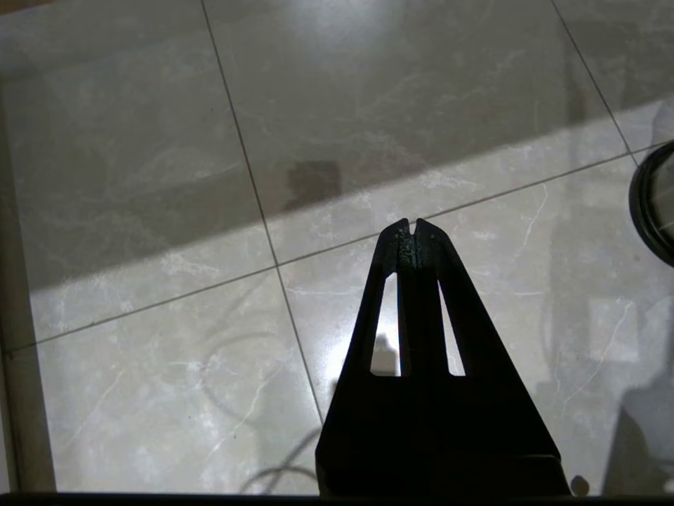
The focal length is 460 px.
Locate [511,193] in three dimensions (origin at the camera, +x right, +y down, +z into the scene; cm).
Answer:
(28.0, -9.6, 71.9)

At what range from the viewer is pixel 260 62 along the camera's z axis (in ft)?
2.699

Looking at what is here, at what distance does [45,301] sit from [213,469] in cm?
36.1

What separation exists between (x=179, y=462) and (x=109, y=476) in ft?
0.317

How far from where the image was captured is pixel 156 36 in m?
0.853

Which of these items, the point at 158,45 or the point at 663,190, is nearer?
the point at 663,190

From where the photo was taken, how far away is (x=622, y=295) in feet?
2.163

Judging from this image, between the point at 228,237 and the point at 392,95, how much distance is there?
364 mm

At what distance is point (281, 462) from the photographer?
641mm

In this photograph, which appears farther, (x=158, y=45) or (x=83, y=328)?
(x=158, y=45)

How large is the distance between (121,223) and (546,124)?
71.3 cm

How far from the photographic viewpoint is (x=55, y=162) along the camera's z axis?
792 mm

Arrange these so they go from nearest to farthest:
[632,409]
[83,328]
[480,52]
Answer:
[632,409], [83,328], [480,52]

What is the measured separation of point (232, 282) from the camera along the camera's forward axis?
71.4 cm

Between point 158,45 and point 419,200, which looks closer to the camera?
point 419,200

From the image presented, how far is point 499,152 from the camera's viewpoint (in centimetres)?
74.1

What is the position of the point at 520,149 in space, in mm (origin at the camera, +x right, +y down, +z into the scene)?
(303, -172, 739)

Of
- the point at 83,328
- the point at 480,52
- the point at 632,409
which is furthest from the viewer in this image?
the point at 480,52

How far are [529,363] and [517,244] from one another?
0.181 meters

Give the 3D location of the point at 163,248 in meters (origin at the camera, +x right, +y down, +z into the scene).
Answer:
(-0.268, -0.007, 0.737)

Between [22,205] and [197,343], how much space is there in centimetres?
37.3

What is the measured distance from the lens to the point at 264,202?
746mm

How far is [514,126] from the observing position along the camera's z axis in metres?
0.752
